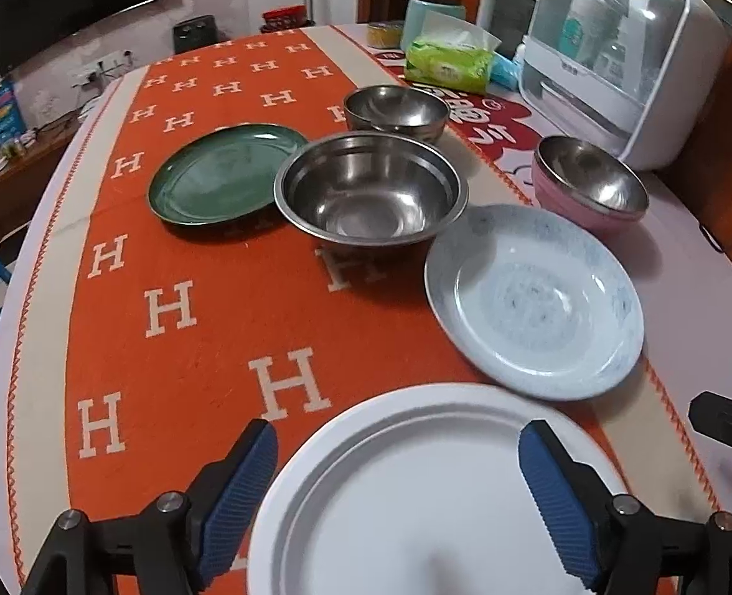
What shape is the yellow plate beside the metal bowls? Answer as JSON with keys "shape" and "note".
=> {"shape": "round", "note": "The plate beside the metal bowls is dark green, not yellow."}
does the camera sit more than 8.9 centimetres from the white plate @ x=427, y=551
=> yes
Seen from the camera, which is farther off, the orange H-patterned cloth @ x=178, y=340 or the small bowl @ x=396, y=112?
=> the small bowl
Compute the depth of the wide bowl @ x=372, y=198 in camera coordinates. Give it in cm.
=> 34.5 centimetres
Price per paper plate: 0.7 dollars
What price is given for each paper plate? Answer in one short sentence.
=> Each paper plate costs 0.7 dollars.
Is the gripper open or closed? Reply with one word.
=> Open
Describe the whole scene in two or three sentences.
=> Several plates and bowls are set out on a long table covered with patterned cloth. A pack of tissues and a white container with a clear front stand toward the back right. Two gripper fingers with blue ribbed pads reach in from the bottom of the view.
